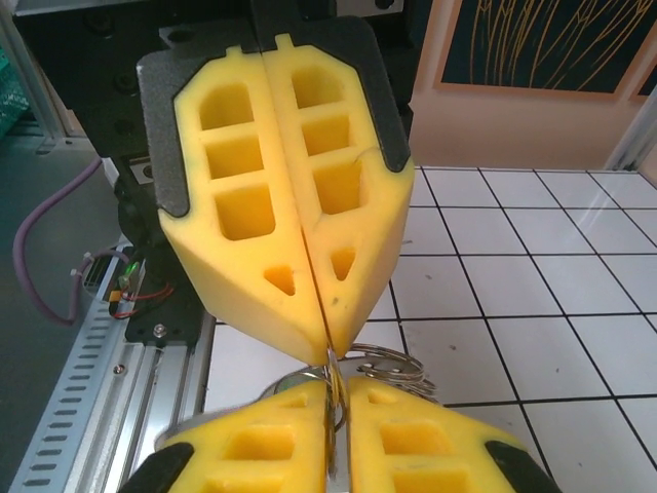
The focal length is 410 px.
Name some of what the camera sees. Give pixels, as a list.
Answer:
- keyring (400, 363)

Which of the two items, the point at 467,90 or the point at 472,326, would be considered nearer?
the point at 472,326

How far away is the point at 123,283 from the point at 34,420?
146mm

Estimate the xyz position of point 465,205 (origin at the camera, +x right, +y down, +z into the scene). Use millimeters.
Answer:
(206, -67, 607)

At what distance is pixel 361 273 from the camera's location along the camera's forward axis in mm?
77

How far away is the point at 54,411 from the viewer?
0.350 meters

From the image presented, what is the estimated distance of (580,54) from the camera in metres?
0.640

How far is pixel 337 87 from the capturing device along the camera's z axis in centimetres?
8.9

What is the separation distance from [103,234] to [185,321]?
0.188 meters

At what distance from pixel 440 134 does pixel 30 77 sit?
648 millimetres

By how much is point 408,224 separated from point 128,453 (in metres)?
0.417

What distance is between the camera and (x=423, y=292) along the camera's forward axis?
481 mm

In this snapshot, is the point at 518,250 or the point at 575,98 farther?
the point at 575,98

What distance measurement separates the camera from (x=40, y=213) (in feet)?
1.098

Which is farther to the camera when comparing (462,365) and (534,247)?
(534,247)

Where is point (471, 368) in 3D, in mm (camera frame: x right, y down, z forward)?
(146, 120, 412)

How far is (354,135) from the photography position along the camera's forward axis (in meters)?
0.084

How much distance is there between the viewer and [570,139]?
29.23 inches
